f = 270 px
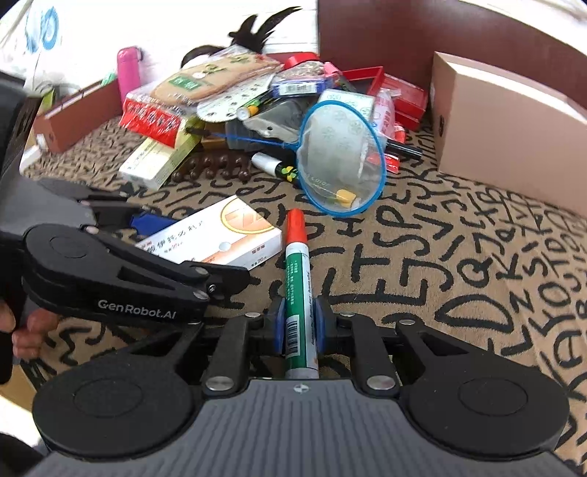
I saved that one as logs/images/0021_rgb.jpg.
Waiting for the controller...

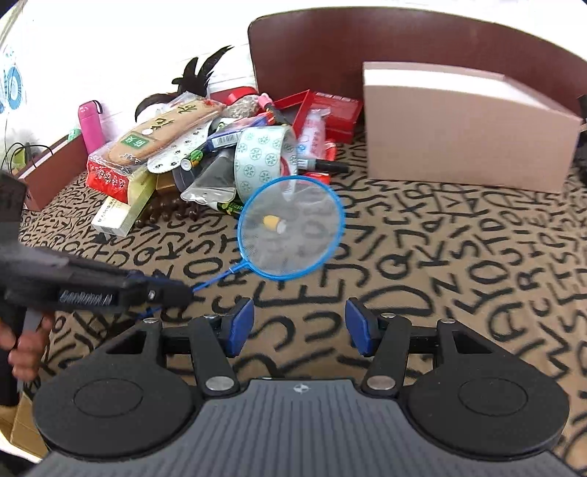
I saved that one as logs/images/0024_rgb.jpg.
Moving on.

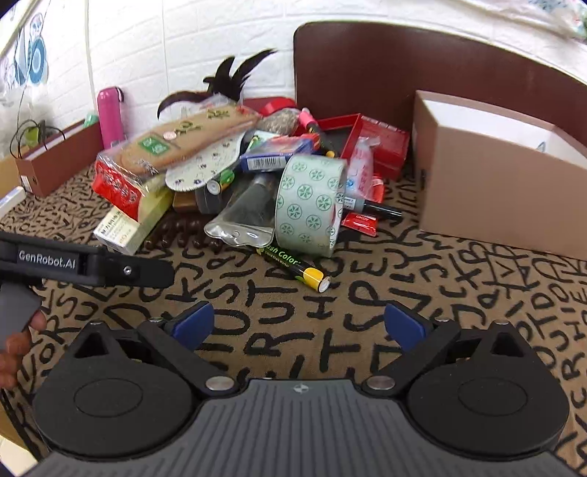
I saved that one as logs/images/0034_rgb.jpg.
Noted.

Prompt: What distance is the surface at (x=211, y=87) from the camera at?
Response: 46.4 centimetres

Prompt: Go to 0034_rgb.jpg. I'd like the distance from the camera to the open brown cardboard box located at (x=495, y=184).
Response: 21.0 centimetres

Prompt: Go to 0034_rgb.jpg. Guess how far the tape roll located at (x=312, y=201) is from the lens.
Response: 20.3 centimetres

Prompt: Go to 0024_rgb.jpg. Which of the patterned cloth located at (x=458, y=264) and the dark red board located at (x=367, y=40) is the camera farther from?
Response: the dark red board

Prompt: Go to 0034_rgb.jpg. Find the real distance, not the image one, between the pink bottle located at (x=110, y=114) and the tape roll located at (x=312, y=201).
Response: 66.3 centimetres

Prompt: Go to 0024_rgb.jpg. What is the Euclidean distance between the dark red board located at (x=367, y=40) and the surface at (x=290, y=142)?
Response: 31.6 centimetres

